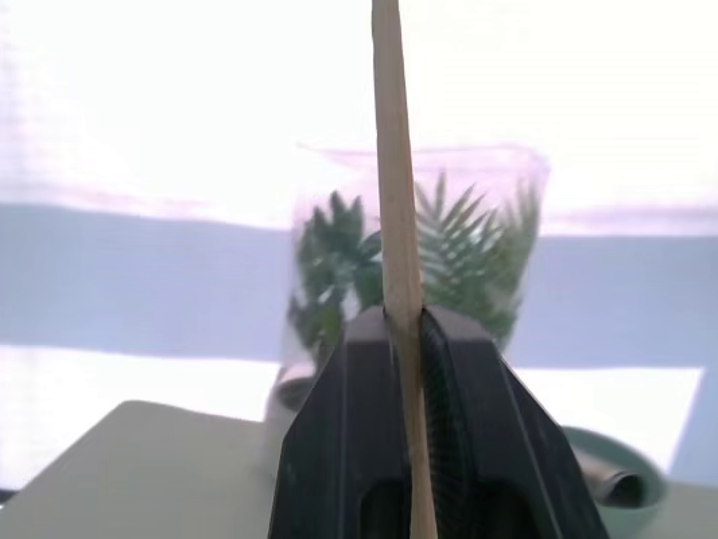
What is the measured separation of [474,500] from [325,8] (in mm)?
696

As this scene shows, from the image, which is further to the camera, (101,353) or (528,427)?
(101,353)

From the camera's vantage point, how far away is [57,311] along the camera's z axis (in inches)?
30.46

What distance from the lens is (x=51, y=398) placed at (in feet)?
2.643

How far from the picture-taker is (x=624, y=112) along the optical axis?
0.671m

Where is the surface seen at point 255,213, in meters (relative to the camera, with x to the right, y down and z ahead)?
(-0.140, -0.075, 0.722)

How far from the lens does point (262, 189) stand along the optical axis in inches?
28.14

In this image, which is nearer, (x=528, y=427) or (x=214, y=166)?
(x=528, y=427)

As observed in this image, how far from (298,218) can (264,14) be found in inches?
12.86

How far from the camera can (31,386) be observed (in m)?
0.804

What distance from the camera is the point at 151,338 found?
2.531 feet

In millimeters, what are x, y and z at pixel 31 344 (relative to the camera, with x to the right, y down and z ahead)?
(-493, 113, 788)

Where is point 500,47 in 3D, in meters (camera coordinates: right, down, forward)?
(0.174, -0.273, 0.661)

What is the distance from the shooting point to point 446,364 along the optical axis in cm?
7.3

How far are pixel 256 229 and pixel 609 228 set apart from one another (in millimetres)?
470

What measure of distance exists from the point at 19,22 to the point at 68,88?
3.84 inches

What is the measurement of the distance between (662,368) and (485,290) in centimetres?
44.4

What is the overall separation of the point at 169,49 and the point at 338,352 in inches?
28.20

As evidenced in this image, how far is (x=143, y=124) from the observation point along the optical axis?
0.706 metres

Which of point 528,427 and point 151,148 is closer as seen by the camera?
point 528,427

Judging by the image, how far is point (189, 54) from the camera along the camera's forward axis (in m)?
0.683
